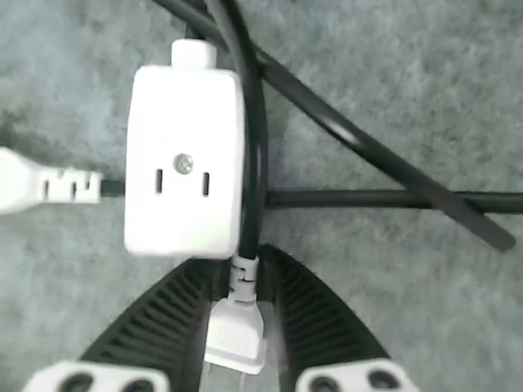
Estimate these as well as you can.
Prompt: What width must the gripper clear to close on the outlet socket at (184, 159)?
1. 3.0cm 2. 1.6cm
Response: 1

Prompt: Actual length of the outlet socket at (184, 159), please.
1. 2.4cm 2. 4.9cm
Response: 2

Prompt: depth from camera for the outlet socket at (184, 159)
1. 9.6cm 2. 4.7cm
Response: 1

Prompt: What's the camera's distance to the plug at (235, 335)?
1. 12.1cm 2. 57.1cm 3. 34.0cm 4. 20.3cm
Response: 1

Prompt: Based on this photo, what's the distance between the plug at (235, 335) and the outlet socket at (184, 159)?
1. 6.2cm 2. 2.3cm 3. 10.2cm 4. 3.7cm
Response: 1

